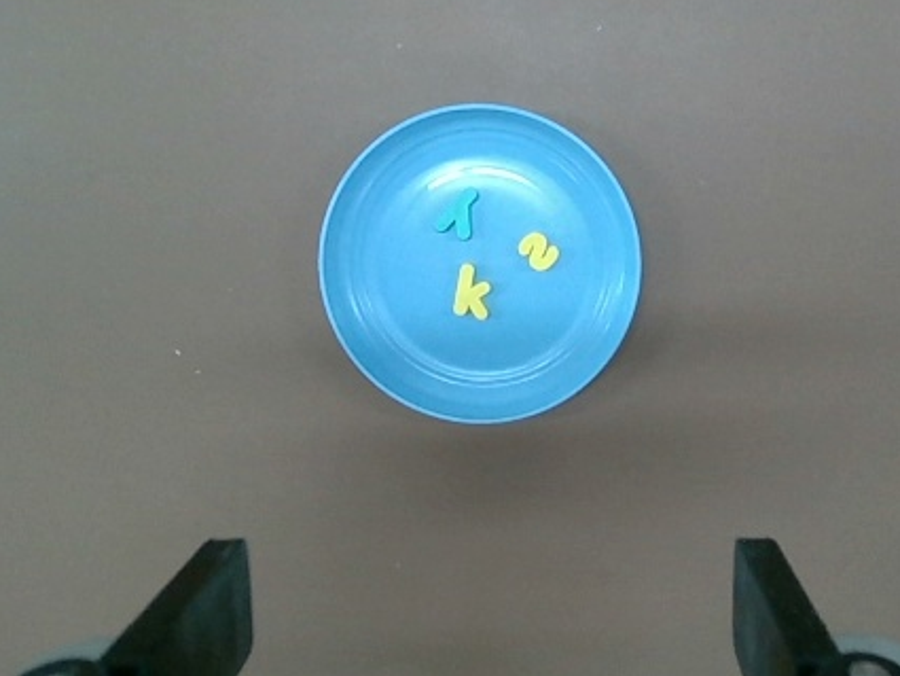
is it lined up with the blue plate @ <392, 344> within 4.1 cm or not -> no
